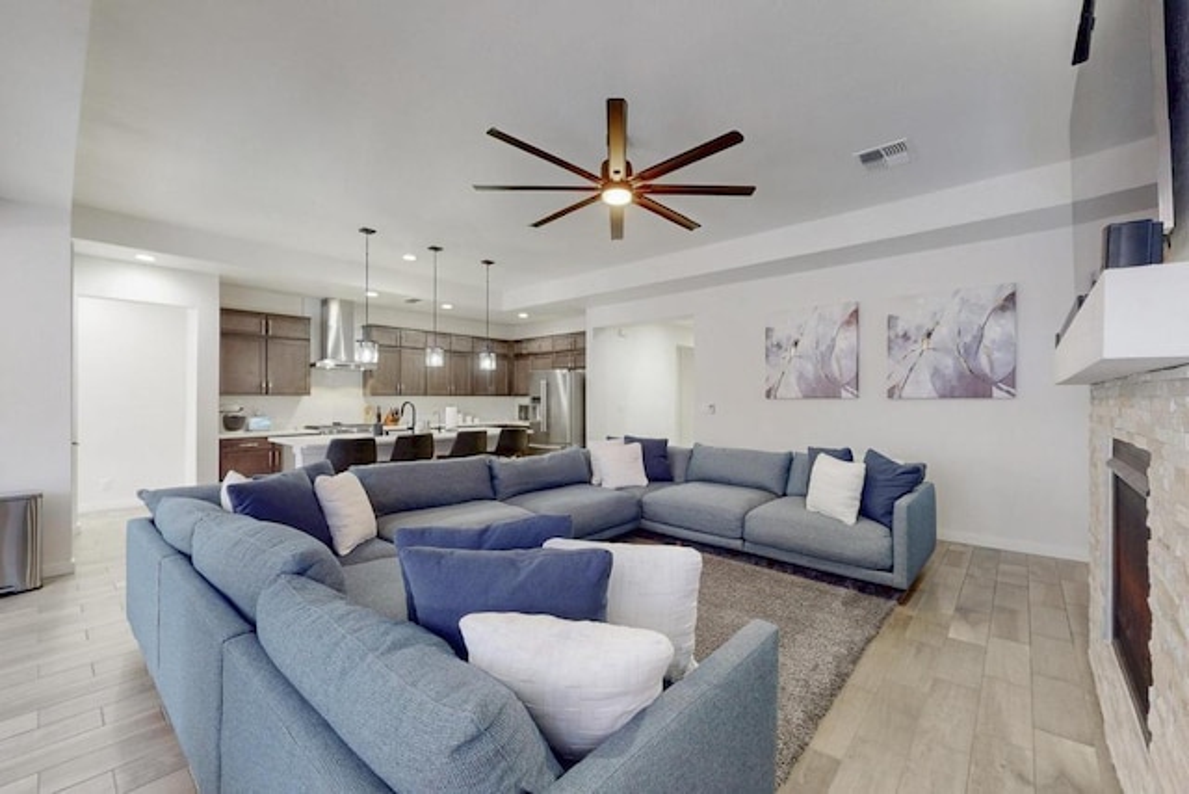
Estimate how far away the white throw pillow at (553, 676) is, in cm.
97.7
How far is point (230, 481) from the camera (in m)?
2.45
